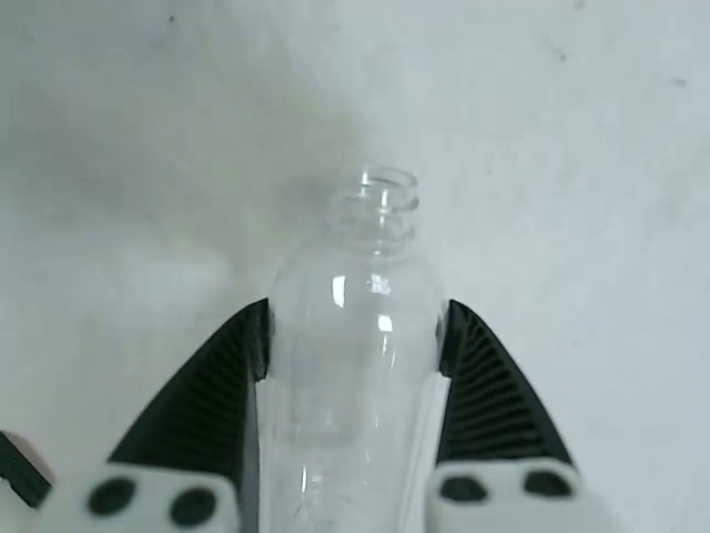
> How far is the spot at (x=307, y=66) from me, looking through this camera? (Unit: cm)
Estimated at 12.4 cm.
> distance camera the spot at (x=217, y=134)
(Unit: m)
Its depth is about 0.131 m.
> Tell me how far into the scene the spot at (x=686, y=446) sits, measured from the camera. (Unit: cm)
The camera is 16.4 cm from the spot at (x=686, y=446).
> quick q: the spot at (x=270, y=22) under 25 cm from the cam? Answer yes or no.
Yes.
